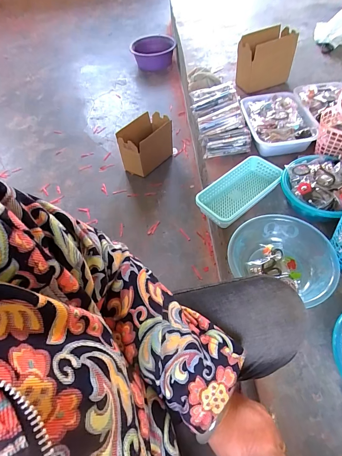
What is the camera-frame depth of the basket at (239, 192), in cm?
81.2
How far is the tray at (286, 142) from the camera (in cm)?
93.9
